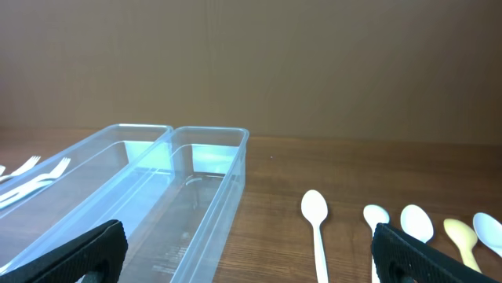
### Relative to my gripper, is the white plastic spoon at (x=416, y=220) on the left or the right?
For the white plastic spoon at (x=416, y=220), it's right.

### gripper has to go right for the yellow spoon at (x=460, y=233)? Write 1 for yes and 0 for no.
1

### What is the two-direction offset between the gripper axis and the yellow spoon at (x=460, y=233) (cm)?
The alignment correction needed for the yellow spoon at (x=460, y=233) in the gripper's frame is 26.8 cm to the right and 16.8 cm down.

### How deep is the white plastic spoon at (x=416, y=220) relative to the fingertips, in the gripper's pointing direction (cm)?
Roughly 19.2 cm.

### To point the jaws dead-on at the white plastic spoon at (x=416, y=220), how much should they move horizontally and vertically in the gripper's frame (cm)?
Shift 22.3 cm to the right and 16.6 cm down.

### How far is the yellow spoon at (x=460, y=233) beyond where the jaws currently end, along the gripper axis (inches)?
6.8 in or so.

